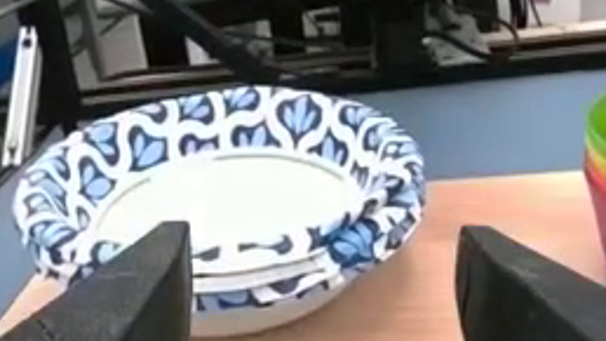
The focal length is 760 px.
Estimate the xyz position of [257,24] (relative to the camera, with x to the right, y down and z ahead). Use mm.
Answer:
(-69, -215, 1100)

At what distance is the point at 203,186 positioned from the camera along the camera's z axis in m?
0.41

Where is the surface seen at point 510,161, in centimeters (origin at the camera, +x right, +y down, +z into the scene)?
(15.1, -0.8, 56.6)

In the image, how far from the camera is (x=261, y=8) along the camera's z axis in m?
1.08

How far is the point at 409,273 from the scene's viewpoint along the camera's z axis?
36.2 cm

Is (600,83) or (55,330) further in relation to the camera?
(600,83)

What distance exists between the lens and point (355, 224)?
0.30 m

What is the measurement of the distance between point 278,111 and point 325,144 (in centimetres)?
3.6

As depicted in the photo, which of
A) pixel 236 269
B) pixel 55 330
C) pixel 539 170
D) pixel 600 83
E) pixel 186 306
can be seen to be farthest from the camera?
pixel 600 83

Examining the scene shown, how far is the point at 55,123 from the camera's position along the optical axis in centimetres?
78.1

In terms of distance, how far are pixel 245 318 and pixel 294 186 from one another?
11.9cm

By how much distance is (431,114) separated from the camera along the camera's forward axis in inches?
26.88

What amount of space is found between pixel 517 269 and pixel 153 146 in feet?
1.15

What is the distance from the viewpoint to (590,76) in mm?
723

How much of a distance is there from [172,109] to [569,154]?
0.30m

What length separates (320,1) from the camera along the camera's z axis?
1.10 metres

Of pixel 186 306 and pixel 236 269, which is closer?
pixel 186 306

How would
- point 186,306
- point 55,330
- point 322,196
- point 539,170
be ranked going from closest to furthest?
point 55,330 < point 186,306 < point 322,196 < point 539,170

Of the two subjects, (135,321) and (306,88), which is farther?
(306,88)

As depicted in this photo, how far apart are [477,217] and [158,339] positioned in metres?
0.34

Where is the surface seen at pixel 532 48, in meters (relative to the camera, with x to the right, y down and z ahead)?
(0.231, -0.125, 0.776)

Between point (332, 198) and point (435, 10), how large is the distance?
455mm

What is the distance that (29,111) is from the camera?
2.375 feet
